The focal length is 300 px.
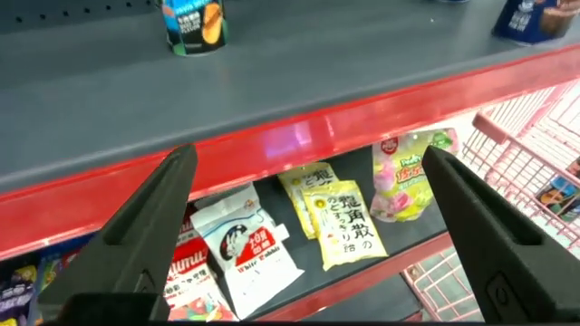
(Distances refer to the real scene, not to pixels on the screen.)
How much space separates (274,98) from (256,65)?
64 mm

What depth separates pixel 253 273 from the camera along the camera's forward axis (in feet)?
1.765

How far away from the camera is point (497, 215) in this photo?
94 millimetres

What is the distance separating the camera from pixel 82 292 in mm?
66

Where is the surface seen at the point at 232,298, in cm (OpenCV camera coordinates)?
(-9.9, 23.1, 52.6)

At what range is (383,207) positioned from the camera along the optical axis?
2.040 ft

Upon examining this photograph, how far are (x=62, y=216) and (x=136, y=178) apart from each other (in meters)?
0.050

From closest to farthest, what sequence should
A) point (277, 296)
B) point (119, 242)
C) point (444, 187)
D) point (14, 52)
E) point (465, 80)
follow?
1. point (119, 242)
2. point (444, 187)
3. point (465, 80)
4. point (14, 52)
5. point (277, 296)

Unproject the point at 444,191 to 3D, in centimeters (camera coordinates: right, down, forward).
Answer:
(6.2, 0.9, 11.8)

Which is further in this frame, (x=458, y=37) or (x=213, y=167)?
(x=458, y=37)

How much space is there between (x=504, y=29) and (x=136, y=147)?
391 mm

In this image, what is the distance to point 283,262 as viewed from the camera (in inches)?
21.97

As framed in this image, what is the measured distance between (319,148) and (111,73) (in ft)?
0.712

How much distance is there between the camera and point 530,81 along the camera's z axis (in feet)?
1.021

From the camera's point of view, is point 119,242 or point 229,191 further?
point 229,191

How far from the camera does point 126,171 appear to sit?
19.7cm

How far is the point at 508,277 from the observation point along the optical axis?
0.265 feet

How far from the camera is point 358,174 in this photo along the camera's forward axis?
2.407 feet

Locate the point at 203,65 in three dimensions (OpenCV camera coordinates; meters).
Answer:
(-0.084, -0.101, 0.294)

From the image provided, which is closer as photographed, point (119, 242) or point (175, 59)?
point (119, 242)

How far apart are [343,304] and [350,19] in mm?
799

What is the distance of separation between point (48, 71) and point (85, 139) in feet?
0.476

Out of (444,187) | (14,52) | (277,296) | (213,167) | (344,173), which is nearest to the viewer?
(444,187)
